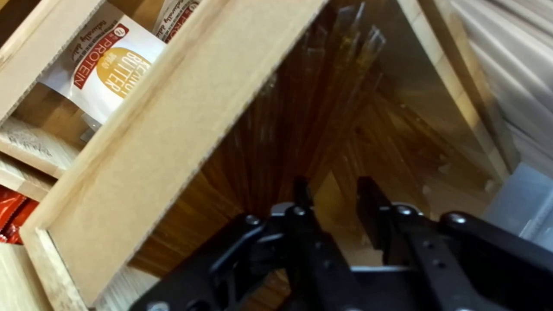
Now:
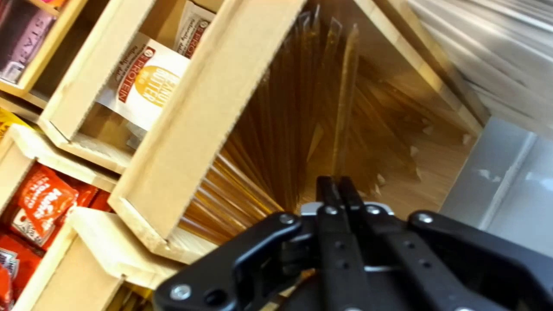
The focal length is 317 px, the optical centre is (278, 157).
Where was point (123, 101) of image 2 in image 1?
[79, 87]
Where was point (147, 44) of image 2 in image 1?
[120, 20]
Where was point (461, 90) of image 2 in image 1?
[497, 130]
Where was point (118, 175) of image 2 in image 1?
[59, 180]
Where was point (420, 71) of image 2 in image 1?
[458, 102]
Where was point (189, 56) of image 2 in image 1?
[170, 43]
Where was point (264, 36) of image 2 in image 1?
[272, 29]
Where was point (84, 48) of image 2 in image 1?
[34, 13]
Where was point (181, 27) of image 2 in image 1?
[166, 7]
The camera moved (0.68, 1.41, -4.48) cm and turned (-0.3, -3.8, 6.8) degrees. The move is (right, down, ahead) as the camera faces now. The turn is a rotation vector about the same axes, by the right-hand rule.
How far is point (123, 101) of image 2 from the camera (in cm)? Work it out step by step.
Match in image 1: (79, 87)
Lens distortion: small
Corrected for the turn = (79, 87) rotated by (0.3, 3.8, -6.8) degrees = (100, 110)
Shift in x = 100 - 123 = -23 px
Pixels from centre = 100 - 278 = -178 px
Depth = (focal length * move right - pixels from centre * move ahead) / shift = (317 * 0.68 - (-178) * (-4.48)) / (-23) = (215.56 - 797.44) / (-23) = -581.88 / (-23) = 25.3 cm
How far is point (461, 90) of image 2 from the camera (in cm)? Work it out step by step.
Match in image 1: (497, 130)
Lens distortion: small
Corrected for the turn = (497, 130) rotated by (0.3, 3.8, -6.8) degrees = (525, 99)
Shift in x = 525 - 461 = 64 px
Pixels from centre = 525 - 278 = 247 px
Depth = (focal length * move right - pixels from centre * move ahead) / shift = (317 * 0.68 - 247 * (-4.48)) / 64 = (215.56 - (-1106.56)) / 64 = 1322.12 / 64 = 20.7 cm
